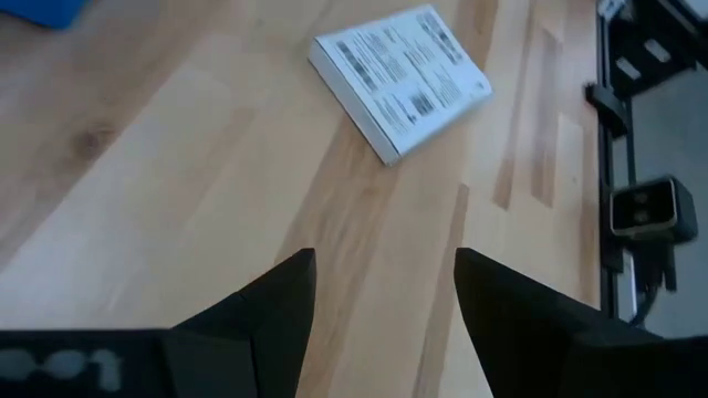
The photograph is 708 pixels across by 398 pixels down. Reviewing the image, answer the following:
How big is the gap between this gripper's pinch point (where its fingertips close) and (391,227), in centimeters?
9.6

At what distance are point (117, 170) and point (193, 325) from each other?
0.12 metres

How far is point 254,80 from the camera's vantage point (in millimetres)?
198

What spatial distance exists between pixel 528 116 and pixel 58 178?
0.32 m

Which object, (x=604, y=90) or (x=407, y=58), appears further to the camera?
(x=604, y=90)

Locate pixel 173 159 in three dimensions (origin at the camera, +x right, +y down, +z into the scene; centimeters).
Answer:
(-8.5, -2.0, 16.5)

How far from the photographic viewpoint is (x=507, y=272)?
0.284ft

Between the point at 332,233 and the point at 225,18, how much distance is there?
0.453 ft

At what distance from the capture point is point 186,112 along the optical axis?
175 mm

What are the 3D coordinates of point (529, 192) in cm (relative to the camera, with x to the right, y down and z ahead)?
(13.1, -0.8, 27.0)

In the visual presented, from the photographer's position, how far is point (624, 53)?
1.898ft

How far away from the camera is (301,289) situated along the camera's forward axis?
8.7 cm

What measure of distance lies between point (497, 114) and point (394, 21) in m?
0.11

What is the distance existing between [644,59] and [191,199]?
72.3cm

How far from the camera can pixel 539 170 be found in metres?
0.28

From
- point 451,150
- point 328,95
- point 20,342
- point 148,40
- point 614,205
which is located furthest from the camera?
point 614,205

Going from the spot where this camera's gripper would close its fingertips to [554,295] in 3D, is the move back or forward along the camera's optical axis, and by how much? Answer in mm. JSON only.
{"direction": "back", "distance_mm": 36}

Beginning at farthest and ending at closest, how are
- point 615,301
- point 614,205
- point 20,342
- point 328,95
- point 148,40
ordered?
point 614,205 > point 615,301 > point 328,95 > point 148,40 > point 20,342

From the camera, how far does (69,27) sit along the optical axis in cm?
16.4

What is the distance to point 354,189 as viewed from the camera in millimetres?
203

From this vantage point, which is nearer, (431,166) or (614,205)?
(431,166)

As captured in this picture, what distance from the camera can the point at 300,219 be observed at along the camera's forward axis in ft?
0.60

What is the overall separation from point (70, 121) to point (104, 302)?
7.9cm

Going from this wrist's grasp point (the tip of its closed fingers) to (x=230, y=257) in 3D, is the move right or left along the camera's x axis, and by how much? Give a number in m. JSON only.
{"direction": "left", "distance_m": 0.067}

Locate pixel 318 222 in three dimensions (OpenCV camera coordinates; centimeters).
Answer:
(-2.0, 1.0, 18.6)

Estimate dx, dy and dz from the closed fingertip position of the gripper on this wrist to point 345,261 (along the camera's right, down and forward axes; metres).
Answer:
(-0.016, 0.011, 0.076)

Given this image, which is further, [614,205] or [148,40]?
[614,205]
